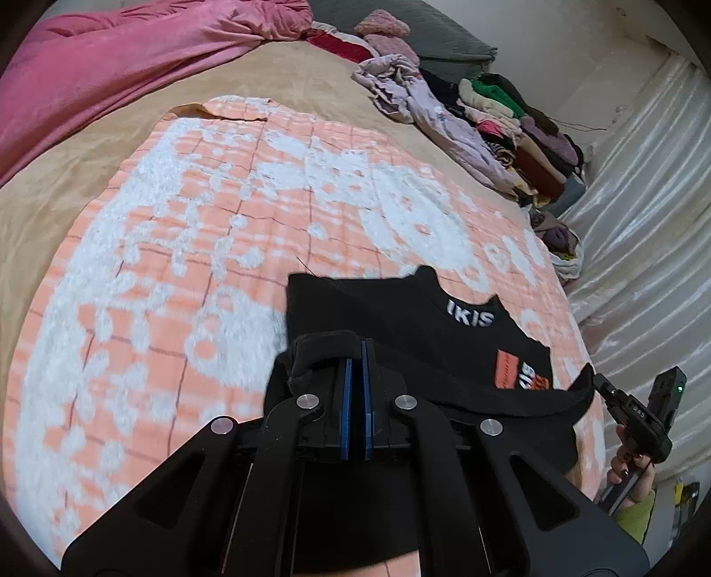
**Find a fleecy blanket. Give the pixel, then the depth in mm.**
(221, 213), 233 mm

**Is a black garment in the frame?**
Yes.

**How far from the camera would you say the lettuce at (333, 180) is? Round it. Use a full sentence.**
I can't find the lettuce in this picture.

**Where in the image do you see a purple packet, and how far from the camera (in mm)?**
There isn't a purple packet in this view.

